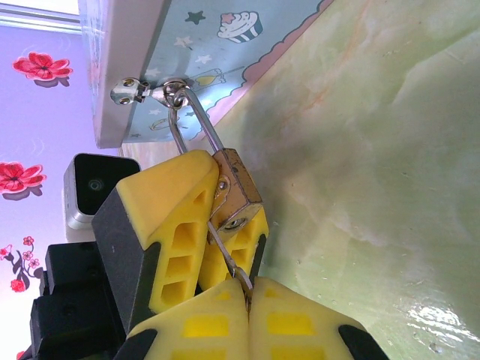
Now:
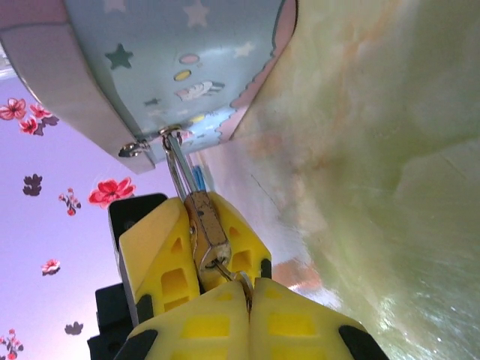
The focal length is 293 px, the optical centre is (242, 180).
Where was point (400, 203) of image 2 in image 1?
[397, 108]
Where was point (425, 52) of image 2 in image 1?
out of view
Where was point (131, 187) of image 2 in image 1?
[41, 177]
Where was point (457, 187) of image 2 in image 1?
[453, 74]
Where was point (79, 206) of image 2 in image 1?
out of view
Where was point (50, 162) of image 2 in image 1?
out of view
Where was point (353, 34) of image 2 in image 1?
out of view
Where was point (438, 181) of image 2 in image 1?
[437, 74]
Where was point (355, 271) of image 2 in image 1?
[331, 198]
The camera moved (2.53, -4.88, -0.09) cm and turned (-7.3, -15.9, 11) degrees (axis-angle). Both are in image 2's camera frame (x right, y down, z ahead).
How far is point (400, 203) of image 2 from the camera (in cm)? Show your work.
Same point in image 1: (397, 108)
Lens distortion: small
With the camera's turn undone = (397, 108) rotated by (7.3, 15.9, -11) degrees = (508, -1)
Parallax in y = -1 - 203 = -204 px
Pixels from centre = -1 - 180 = -181 px
Depth = (focal length · move down - pixels from centre · move ahead) / parallax = (293 · (-4.88) - (-181) · (-0.09)) / (-204) = (-1429.84 - 16.29) / (-204) = -1446.13 / (-204) = 7.1 cm
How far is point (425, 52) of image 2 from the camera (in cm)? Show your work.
Same point in image 1: out of view, so can't triangulate
Estimated depth ≈ 5.1 cm
